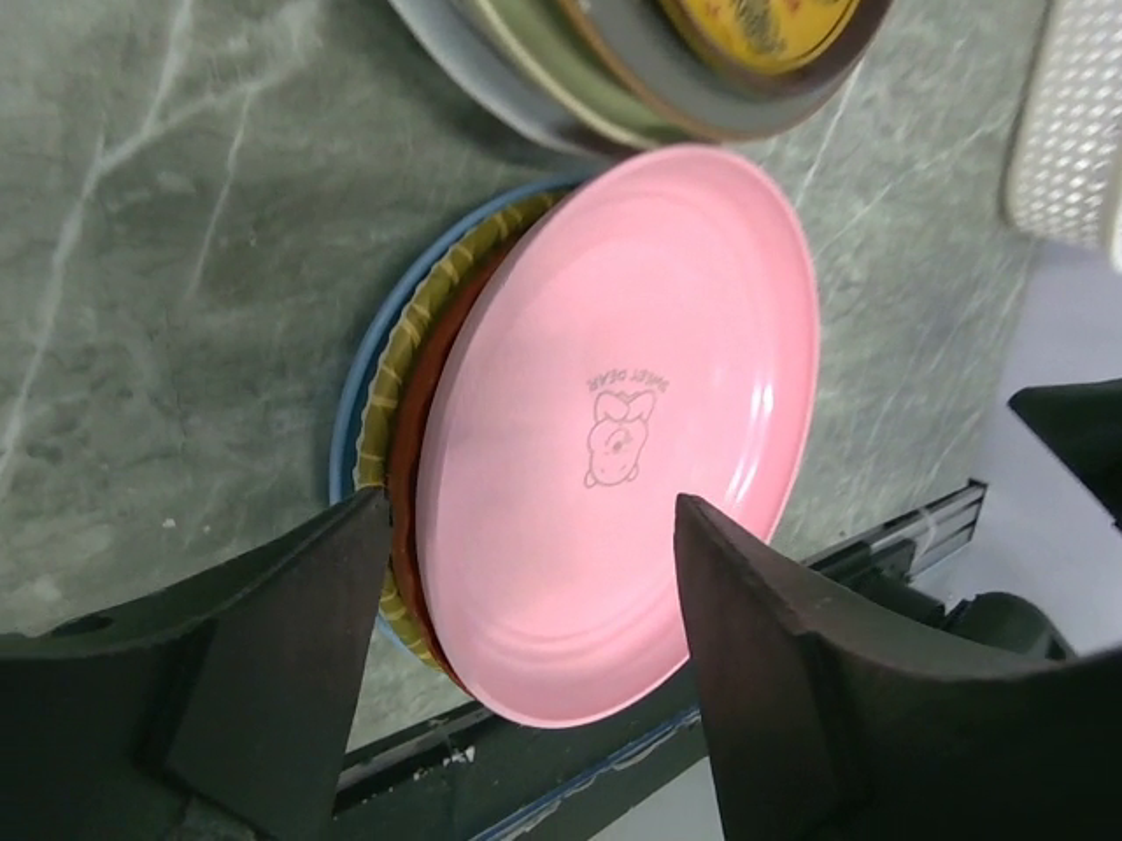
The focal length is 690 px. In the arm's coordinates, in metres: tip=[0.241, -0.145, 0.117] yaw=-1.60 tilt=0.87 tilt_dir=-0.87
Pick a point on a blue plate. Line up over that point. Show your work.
Blue plate: at (347, 419)
Where the gripper would land: (437, 455)
Offset right in the image ≈ -0.005 m
Offset up in the image ≈ -0.001 m
Image right, in the arm's axes = (cos(yaw), sin(yaw)) = (cos(-1.60), sin(-1.60)) = (-0.029, -1.000)
Image up, in the arm's axes = (-sin(yaw), cos(yaw)) = (1.000, -0.029)
Move = offset right * image right + offset up * image up = -0.005 * (-0.029, -1.000) + (-0.001) * (1.000, -0.029) = (-0.001, 0.005) m
New position = tip + move = (0.241, -0.145) + (-0.001, 0.005) = (0.240, -0.140) m
Length of the move = sqrt((-0.001)^2 + 0.005^2) = 0.005 m
Already lined up (within 0.02 m)? 0.005 < 0.02, so yes
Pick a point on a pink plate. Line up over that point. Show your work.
Pink plate: at (633, 367)
Where the gripper would land: (437, 455)
Offset right in the image ≈ 0.090 m
Offset up in the image ≈ 0.006 m
Image right, in the arm's axes = (cos(yaw), sin(yaw)) = (cos(-1.60), sin(-1.60)) = (-0.029, -1.000)
Image up, in the arm's axes = (-sin(yaw), cos(yaw)) = (1.000, -0.029)
Move = offset right * image right + offset up * image up = 0.090 * (-0.029, -1.000) + 0.006 * (1.000, -0.029) = (0.003, -0.090) m
New position = tip + move = (0.241, -0.145) + (0.003, -0.090) = (0.244, -0.235) m
Length of the move = sqrt(0.003^2 + (-0.090)^2) = 0.090 m
Already lined up (within 0.02 m)? 0.090 >= 0.02, so no
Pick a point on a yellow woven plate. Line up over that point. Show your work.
Yellow woven plate: at (465, 258)
Where the gripper would land: (437, 455)
Offset right in the image ≈ 0.024 m
Offset up in the image ≈ 0.047 m
Image right, in the arm's axes = (cos(yaw), sin(yaw)) = (cos(-1.60), sin(-1.60)) = (-0.029, -1.000)
Image up, in the arm's axes = (-sin(yaw), cos(yaw)) = (1.000, -0.029)
Move = offset right * image right + offset up * image up = 0.024 * (-0.029, -1.000) + 0.047 * (1.000, -0.029) = (0.046, -0.025) m
New position = tip + move = (0.241, -0.145) + (0.046, -0.025) = (0.287, -0.170) m
Length of the move = sqrt(0.046^2 + (-0.025)^2) = 0.052 m
Already lined up (within 0.02 m)? 0.052 >= 0.02, so no
